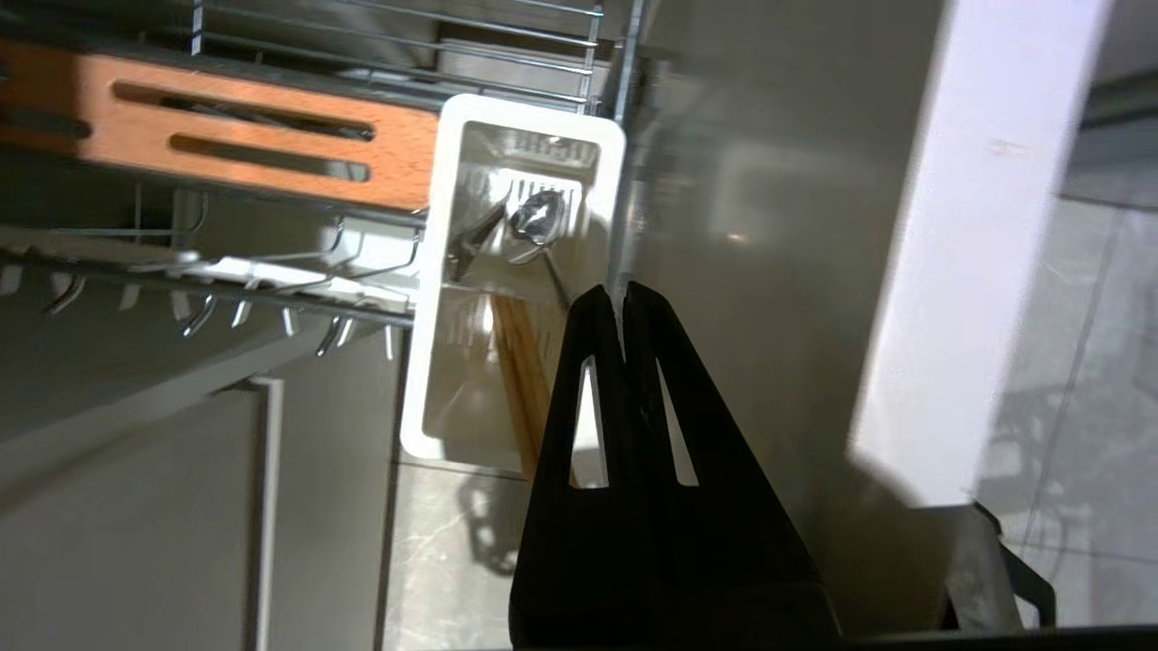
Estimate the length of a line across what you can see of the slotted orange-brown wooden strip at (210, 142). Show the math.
Real span ≈ 5.0 cm
Opposite edges: (204, 179), (221, 76)
Span in pixels = sqrt((221 - 204)^2 + (179 - 76)^2) = 104 px
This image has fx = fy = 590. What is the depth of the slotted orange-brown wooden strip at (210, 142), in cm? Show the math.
Distance = focal length * real span / span in pixels = 590 * 5.0 / 104 = 28.4 cm
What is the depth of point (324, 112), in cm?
28.4
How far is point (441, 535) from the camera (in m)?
0.891
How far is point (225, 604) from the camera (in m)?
0.415
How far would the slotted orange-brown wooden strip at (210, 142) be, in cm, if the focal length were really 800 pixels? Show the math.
Distance = focal length * real span / span in pixels = 800 * 5.0 / 104 = 38.5 cm
